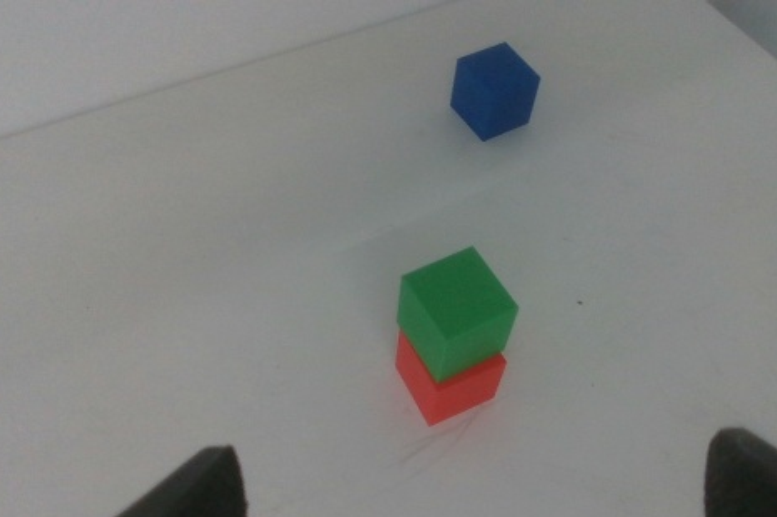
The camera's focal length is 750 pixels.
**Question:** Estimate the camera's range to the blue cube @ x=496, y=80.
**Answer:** The depth is 0.62 m.

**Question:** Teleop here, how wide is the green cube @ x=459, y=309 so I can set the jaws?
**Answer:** Close to 0.07 m.

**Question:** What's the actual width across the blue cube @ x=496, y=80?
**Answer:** Something like 0.07 m.

